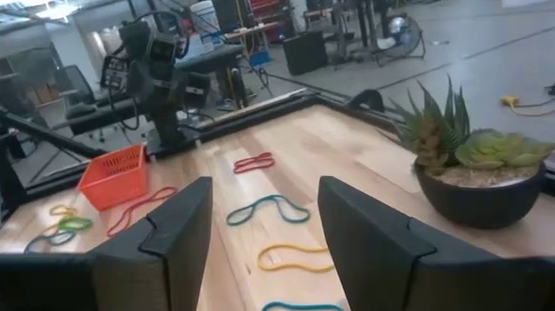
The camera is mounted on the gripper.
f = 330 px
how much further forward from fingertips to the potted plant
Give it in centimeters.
16.5 centimeters
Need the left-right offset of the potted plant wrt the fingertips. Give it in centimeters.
right: 20.9 centimeters
